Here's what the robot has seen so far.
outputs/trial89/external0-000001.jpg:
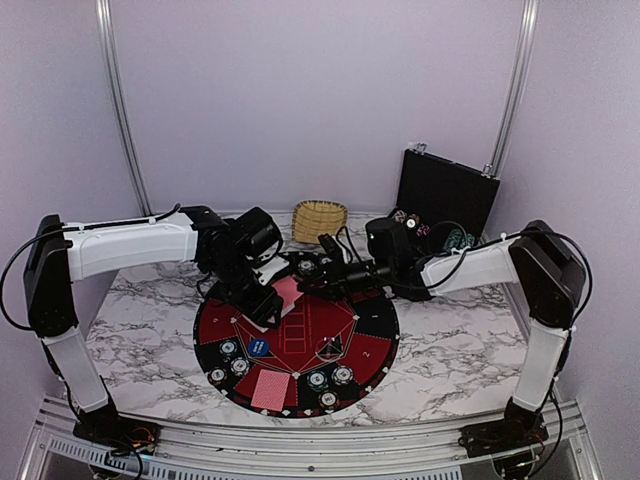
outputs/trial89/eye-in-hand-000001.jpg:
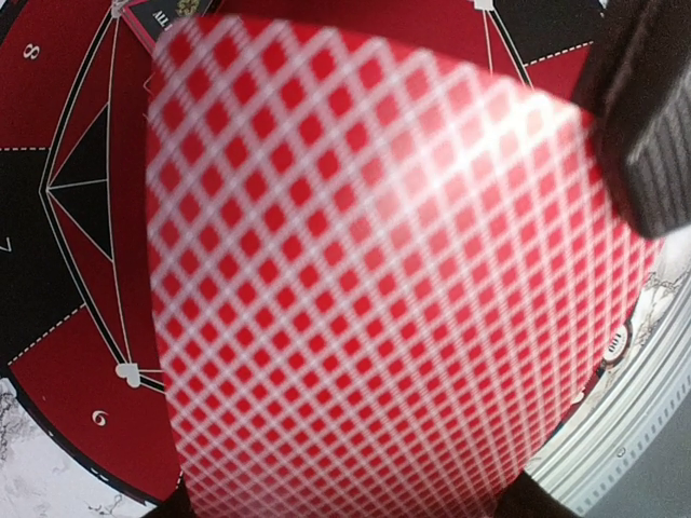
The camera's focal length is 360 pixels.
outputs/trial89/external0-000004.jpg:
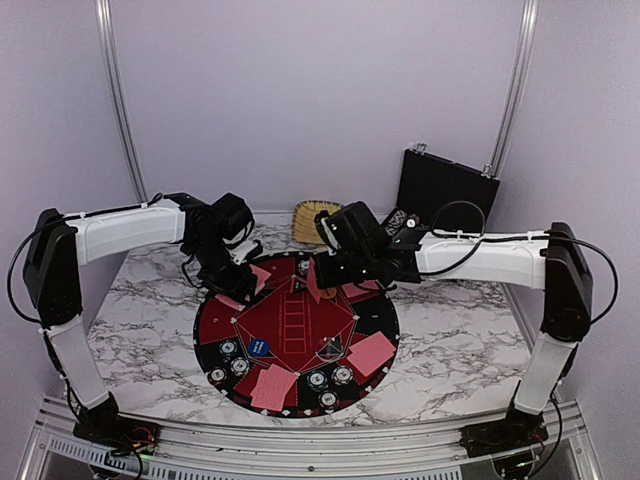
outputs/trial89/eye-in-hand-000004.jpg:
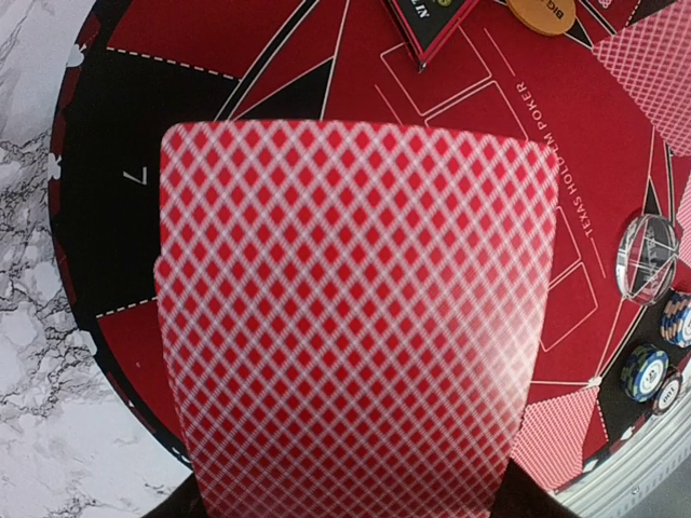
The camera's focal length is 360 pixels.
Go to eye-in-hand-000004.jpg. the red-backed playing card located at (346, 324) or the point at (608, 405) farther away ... The point at (608, 405)
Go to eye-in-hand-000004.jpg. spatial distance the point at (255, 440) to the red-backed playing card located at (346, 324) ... 3 cm
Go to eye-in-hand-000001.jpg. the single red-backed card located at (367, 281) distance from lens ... 4 cm
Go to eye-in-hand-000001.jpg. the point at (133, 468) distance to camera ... 18 cm
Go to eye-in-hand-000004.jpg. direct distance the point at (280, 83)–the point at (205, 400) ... 14 cm
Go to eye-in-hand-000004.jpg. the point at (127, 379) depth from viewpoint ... 17 cm
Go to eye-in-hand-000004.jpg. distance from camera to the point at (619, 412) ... 21 cm
